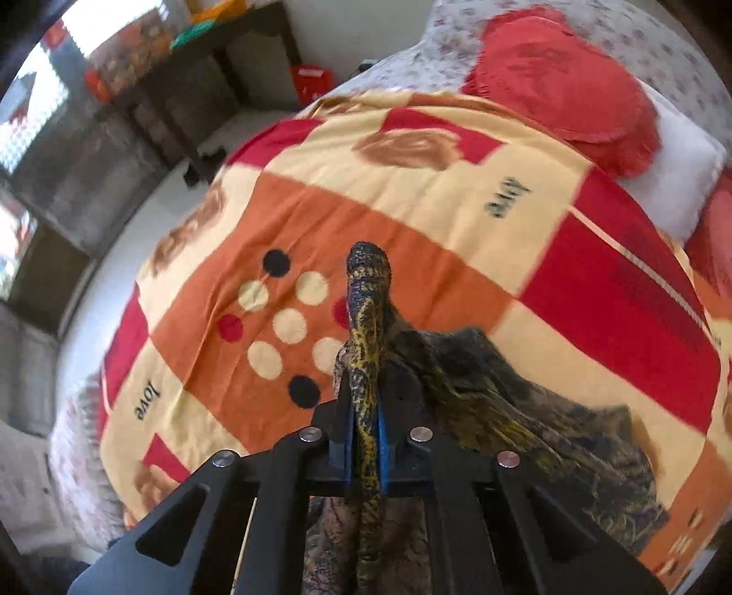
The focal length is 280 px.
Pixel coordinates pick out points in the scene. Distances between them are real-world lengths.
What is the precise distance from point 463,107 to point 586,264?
0.280 m

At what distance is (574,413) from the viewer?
0.493 ft

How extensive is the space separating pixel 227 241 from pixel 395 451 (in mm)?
308

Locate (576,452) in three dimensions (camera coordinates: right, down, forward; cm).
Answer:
(14.9, 10.3, 13.7)

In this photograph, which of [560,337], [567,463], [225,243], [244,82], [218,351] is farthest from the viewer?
[244,82]

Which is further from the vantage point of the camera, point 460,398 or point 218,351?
point 218,351

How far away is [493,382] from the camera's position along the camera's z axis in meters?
0.173

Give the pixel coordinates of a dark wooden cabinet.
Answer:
(162,108)

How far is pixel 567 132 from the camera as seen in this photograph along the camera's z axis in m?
0.303

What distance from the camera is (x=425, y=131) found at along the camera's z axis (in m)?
0.274

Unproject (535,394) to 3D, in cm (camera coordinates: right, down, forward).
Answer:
(11.8, 6.1, 16.5)

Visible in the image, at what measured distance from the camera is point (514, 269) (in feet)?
0.654

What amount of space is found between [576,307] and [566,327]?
0.84 inches

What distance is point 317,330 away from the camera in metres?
0.241

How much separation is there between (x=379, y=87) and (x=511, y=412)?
64.8 centimetres

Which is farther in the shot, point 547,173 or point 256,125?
point 256,125

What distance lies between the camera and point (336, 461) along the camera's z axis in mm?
70

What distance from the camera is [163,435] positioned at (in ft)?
0.769
